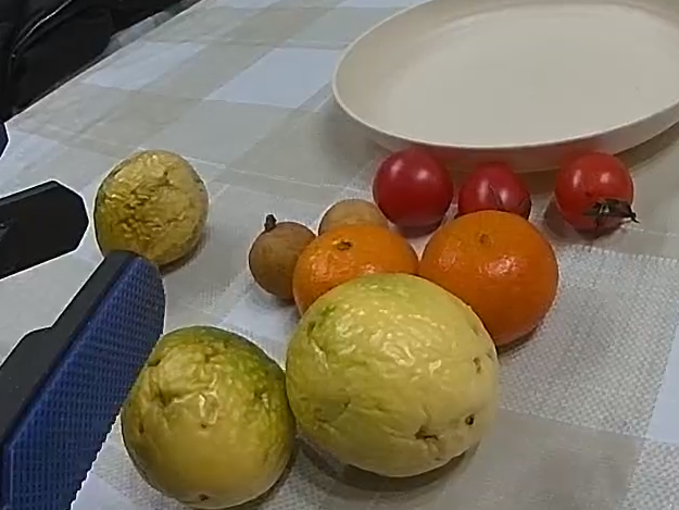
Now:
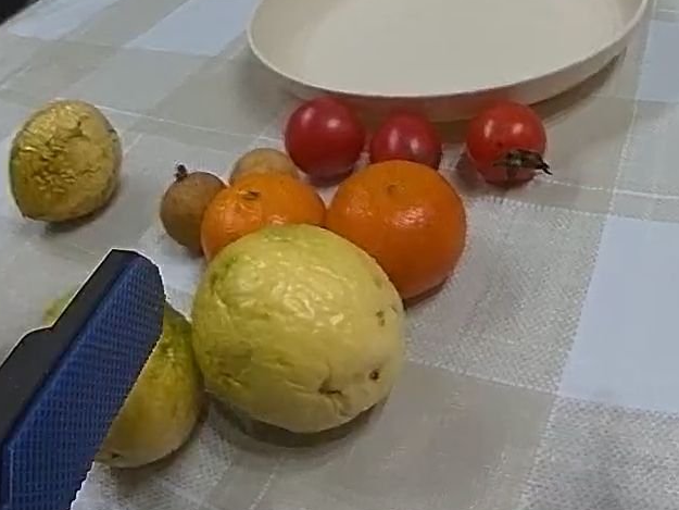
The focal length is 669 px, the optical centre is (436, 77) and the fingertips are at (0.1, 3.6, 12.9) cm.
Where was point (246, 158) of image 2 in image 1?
[334, 209]
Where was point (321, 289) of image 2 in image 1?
[419, 337]
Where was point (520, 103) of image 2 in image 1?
[606, 153]
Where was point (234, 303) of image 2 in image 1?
[332, 351]
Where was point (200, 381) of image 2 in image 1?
[293, 427]
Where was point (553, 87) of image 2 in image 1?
[638, 136]
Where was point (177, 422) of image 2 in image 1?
[267, 467]
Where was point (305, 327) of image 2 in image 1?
[404, 374]
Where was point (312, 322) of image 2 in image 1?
[411, 369]
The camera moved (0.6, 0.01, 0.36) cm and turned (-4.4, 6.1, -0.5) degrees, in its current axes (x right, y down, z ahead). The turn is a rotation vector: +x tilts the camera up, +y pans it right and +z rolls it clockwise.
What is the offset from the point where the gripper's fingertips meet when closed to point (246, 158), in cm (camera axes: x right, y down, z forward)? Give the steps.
Same point in image 1: (334, 209)
Lens distortion: too large to triangulate
Estimated depth: about 22.8 cm
Right of the camera: about -6.7 cm
Down from the camera: about 2.8 cm
From the fingertips = (right, down, depth) - fingertips = (-6.7, 2.8, 22.8) - (0.1, 3.6, 12.9) = (-6.8, -0.8, 9.9) cm
Is that point where the fingertips would close? no
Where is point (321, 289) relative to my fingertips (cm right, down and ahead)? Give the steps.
Same point in image 1: (419, 337)
Lens distortion: too large to triangulate
Estimated depth: about 14.1 cm
Right of the camera: about -2.6 cm
Down from the camera: about 4.7 cm
From the fingertips = (right, down, depth) - fingertips = (-2.6, 4.7, 14.1) - (0.1, 3.6, 12.9) = (-2.7, 1.1, 1.2) cm
Is that point where the fingertips would close? maybe
